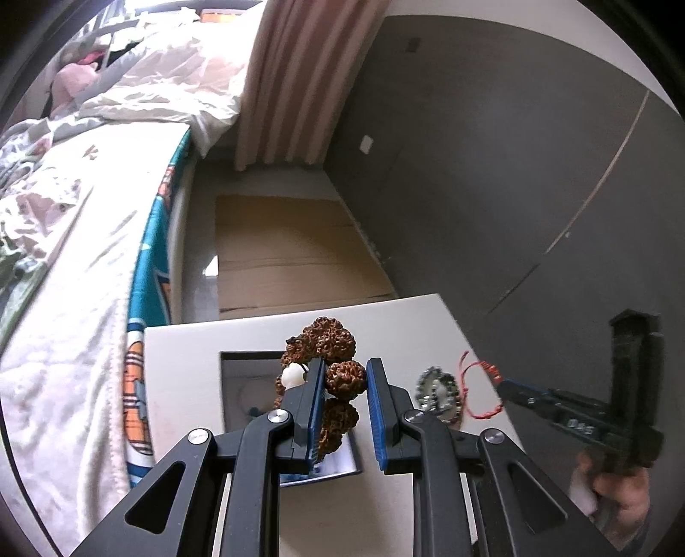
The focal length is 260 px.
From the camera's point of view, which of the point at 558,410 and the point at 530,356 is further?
the point at 530,356

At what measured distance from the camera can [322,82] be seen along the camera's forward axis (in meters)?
1.09

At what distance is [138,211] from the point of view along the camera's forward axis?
32.7cm

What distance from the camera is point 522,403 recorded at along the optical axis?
6.89 inches

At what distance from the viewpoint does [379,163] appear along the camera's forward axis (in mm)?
1120

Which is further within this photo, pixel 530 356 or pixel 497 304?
pixel 497 304

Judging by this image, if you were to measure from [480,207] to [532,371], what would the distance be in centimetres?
51.1

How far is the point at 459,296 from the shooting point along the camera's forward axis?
2.661 ft

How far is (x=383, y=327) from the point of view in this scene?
0.35 m

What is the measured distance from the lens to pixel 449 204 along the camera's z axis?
80.9 centimetres

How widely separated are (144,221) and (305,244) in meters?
0.80

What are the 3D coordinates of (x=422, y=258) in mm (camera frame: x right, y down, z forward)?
(294, -148, 950)

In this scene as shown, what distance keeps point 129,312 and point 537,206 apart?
869mm

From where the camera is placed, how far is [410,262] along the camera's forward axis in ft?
3.32

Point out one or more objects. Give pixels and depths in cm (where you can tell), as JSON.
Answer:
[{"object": "brown knobbly bead bracelet", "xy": [329, 342]}, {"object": "red bracelet", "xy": [479, 390]}, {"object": "bed", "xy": [86, 256]}, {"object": "grey wall", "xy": [513, 171], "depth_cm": 57.6}, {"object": "open black jewelry box", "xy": [240, 360], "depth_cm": 21.0}]

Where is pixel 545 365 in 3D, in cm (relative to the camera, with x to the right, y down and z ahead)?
(53.9, 18.0, 53.8)

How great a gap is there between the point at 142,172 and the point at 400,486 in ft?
2.30

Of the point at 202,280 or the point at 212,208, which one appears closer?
the point at 202,280
